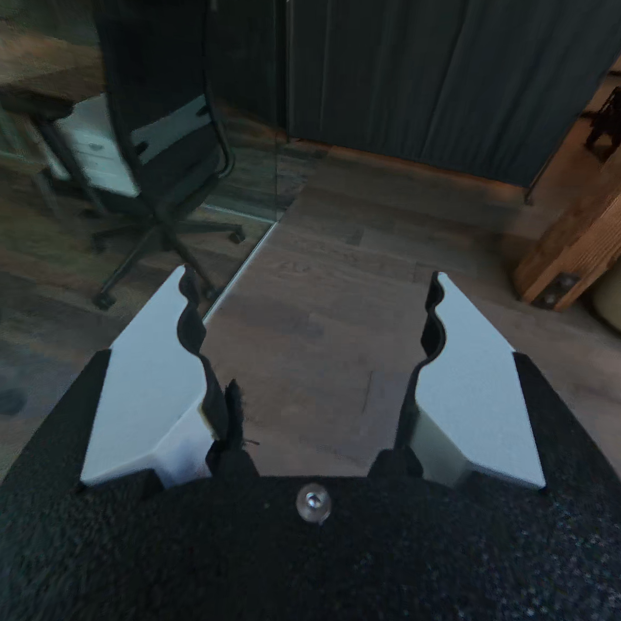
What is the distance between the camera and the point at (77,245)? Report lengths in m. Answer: 1.407 meters
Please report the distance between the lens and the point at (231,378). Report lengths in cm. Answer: 104.3 centimeters
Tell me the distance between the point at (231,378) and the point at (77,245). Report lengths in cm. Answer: 106.8 centimeters
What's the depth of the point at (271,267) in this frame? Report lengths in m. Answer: 1.409 meters
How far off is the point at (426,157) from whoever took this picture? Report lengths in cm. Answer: 210.7 centimeters
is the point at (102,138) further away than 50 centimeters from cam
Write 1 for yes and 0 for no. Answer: 1
